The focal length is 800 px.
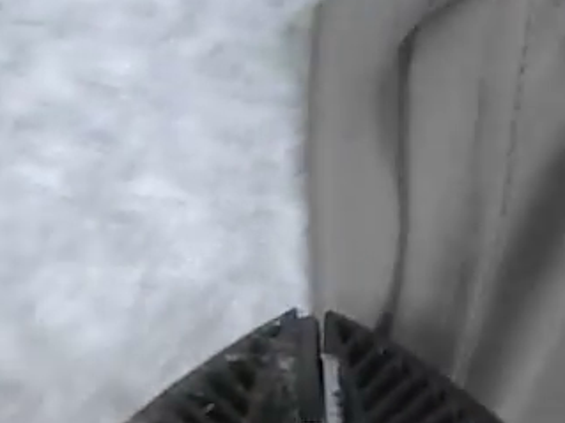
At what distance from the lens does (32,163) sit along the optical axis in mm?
147

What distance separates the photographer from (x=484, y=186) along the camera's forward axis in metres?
0.144

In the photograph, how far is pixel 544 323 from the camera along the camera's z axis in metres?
0.151

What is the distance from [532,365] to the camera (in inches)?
6.10

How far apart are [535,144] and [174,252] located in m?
0.070

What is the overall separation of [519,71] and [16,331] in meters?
0.107

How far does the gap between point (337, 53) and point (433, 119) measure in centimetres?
2.0

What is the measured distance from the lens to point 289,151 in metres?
0.146

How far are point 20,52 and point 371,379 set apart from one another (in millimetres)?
79

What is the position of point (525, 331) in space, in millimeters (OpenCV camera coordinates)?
(47, 23, 152)

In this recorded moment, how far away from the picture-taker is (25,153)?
14.6 cm

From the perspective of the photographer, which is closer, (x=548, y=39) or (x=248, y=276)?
(x=548, y=39)

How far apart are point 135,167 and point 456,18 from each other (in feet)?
0.203

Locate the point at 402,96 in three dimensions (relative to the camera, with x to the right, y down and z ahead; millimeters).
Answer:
(21, -20, 140)

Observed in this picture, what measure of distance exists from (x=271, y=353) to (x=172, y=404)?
0.061ft

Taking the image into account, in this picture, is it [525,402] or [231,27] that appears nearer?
[231,27]

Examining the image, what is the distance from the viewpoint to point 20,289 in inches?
6.21

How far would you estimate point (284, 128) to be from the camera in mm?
144

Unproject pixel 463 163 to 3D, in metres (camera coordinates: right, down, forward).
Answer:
(0.032, -0.009, 0.143)

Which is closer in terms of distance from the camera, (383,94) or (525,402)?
(383,94)

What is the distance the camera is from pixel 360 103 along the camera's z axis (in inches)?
5.56
